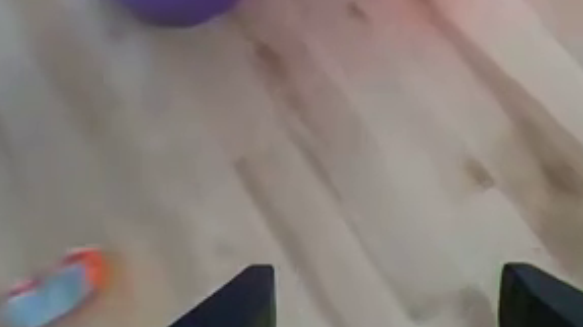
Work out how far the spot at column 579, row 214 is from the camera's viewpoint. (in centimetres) 37.5
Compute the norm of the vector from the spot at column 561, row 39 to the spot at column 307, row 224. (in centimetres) 20.1
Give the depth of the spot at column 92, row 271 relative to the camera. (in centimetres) 43.3
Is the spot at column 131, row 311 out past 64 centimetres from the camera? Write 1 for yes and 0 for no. 0
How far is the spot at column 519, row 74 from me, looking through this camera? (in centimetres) 41.3
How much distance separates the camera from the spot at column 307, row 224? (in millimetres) 416
